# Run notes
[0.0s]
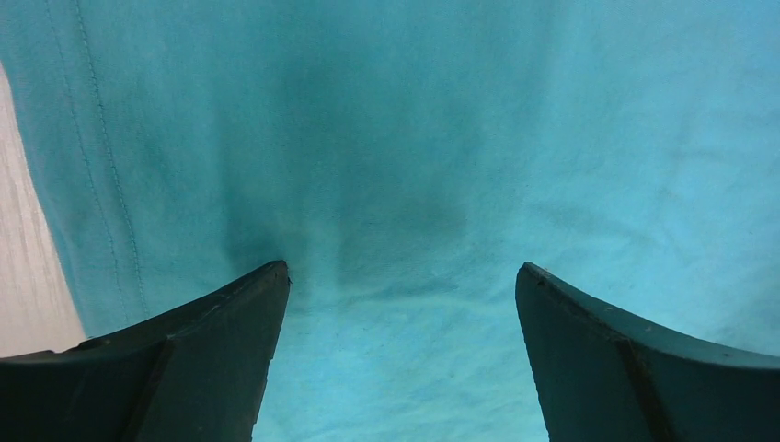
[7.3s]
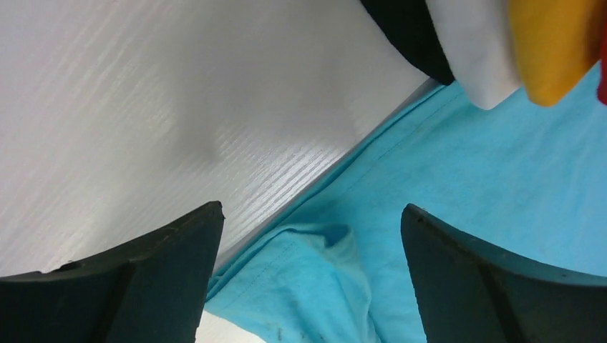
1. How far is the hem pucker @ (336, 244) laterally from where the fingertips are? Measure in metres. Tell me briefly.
It's 0.019 m right.
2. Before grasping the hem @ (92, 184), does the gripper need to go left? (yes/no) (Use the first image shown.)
Yes.
